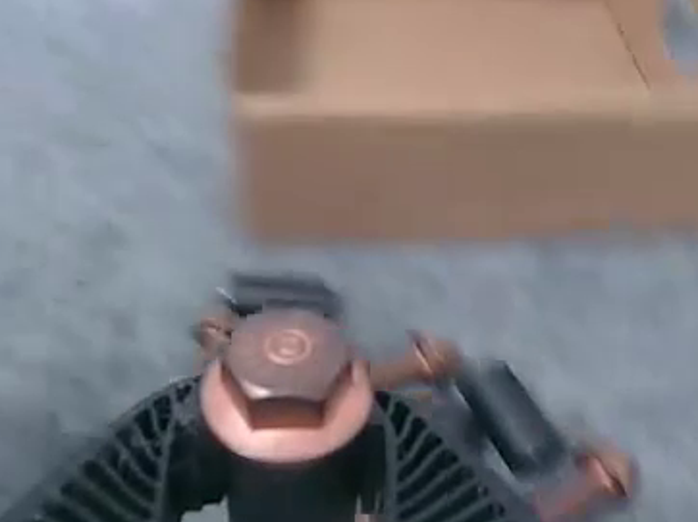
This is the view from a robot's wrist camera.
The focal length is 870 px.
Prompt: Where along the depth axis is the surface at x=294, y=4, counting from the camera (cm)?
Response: 42.2 cm

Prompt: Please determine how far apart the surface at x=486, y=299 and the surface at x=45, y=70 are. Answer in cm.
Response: 22.0 cm

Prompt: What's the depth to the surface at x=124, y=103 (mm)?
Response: 371 mm

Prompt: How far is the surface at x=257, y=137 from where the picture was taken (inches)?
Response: 11.4 in

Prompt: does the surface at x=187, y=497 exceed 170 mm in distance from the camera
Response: nope

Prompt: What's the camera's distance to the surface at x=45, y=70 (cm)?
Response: 38.2 cm

